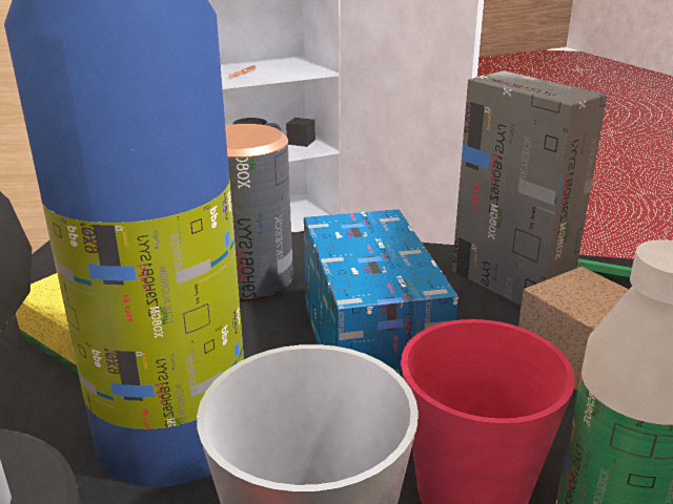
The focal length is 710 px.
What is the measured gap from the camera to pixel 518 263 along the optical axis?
521 mm

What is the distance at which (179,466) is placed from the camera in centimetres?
37.0

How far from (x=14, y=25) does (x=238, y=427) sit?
19.1 centimetres

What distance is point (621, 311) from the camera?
0.288m

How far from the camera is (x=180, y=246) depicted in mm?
317

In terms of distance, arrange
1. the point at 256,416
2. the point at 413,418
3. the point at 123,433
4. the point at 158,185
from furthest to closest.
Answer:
the point at 123,433, the point at 256,416, the point at 158,185, the point at 413,418

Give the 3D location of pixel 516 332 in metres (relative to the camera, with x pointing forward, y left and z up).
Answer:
(0.360, -0.092, -0.041)

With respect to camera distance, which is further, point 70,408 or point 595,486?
point 70,408

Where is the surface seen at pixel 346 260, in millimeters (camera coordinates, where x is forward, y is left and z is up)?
(439, -6, -6)

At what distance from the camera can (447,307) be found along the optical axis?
404 millimetres

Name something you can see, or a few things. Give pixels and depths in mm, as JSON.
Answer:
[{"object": "can", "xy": [260, 209], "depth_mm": 505}, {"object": "box", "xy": [524, 180], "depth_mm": 495}, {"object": "cup", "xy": [487, 387], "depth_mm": 376}]

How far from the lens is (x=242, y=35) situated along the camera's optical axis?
1680 millimetres

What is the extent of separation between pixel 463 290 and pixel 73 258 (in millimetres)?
323

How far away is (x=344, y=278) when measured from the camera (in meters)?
0.419

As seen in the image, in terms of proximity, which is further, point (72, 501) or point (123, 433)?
point (123, 433)

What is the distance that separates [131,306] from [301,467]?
11.3cm

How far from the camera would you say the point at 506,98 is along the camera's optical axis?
1.595 ft

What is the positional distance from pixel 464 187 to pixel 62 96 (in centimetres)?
33.5
